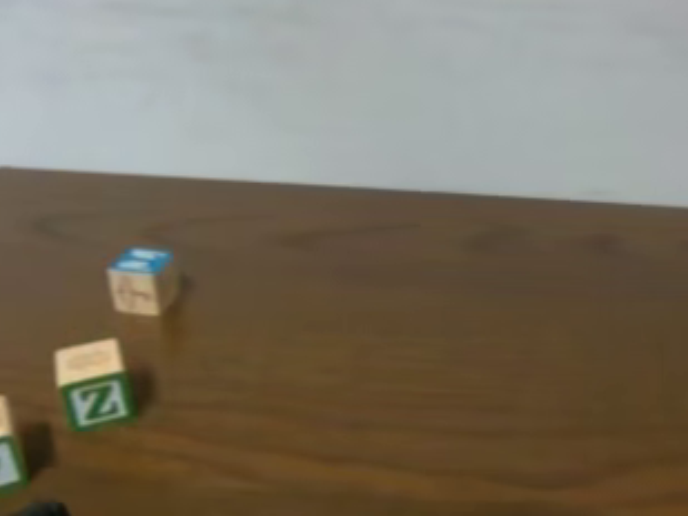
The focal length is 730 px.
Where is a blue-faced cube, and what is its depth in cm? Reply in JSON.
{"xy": [143, 274], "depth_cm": 42.3}
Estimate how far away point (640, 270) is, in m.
0.51
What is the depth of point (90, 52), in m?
0.57
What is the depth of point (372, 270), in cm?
49.7
